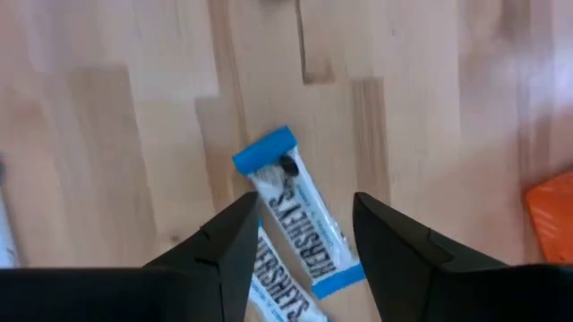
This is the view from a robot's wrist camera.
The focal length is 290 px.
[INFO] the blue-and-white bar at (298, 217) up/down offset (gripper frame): Down 26 millimetres
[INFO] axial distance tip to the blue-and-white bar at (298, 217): 36 millimetres
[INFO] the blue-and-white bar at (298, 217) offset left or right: Left 4 millimetres
